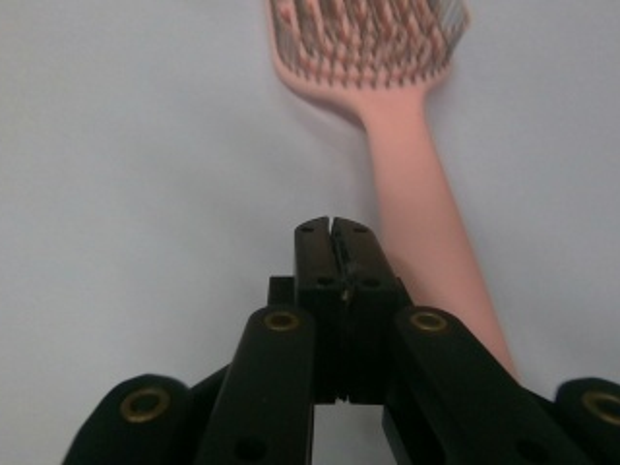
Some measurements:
Which is nearer to us in this shot, the pink handle at 419,223 or the point at 429,62?
the pink handle at 419,223
So how far away from us is the point at 367,318 in this picture?
8.0 centimeters
Depth of the point at 609,260 from the viewer?
14.9 centimeters
please estimate depth for the point at 70,281
13.4 centimeters
i need the depth for the point at 518,84
17.6 centimeters
Depth reading at the point at 26,330?
12.8 centimeters
